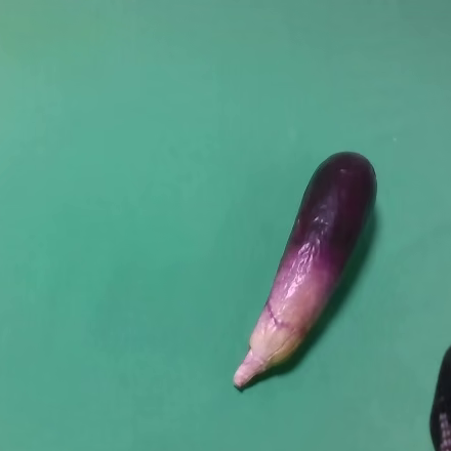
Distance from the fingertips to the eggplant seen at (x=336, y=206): 0.273 m.
